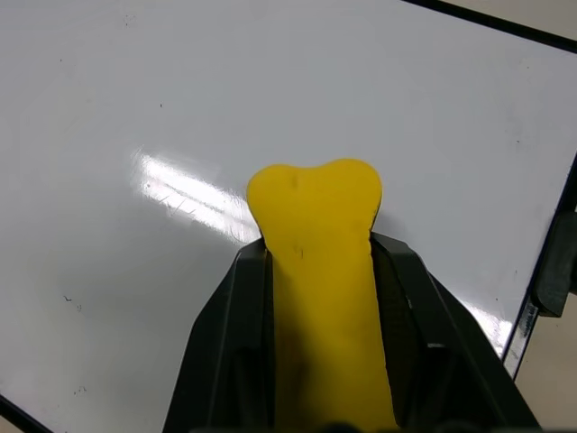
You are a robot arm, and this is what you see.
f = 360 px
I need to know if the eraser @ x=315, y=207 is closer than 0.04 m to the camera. nope
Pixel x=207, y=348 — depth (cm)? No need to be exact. Roughly 6 cm.
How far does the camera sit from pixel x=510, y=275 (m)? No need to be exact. It's roughly 0.11 m from the lens.
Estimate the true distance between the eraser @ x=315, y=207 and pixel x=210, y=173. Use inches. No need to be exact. ~2 in
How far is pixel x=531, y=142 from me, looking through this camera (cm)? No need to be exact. Estimated at 12 cm.
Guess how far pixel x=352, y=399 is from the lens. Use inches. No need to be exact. Maybe 3 in.
